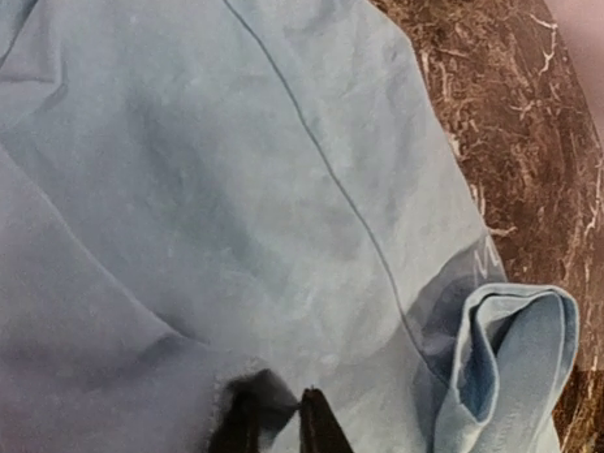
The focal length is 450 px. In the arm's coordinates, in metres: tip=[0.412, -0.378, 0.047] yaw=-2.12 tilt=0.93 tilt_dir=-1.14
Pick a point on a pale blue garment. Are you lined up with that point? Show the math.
Pale blue garment: pixel (201, 197)
Spot straight below the gripper: (246, 399)
Error right in the image ≈ -0.013 m
Error up in the image ≈ 0.052 m
Image right, in the arm's axes = (cos(yaw), sin(yaw)) = (cos(-2.12), sin(-2.12)) = (-0.522, -0.853)
Image up, in the arm's axes = (-sin(yaw), cos(yaw)) = (0.853, -0.522)
Move = error right × image right + error up × image up = -0.013 × (-0.522, -0.853) + 0.052 × (0.853, -0.522) = (0.051, -0.016) m
Goal = tip + move = (0.412, -0.378) + (0.051, -0.016) = (0.463, -0.394) m
Distance to move = √(0.051² + (-0.016)²) = 0.053 m
Lined up (within 0.02 m)? 0.053 ≥ 0.02, so no
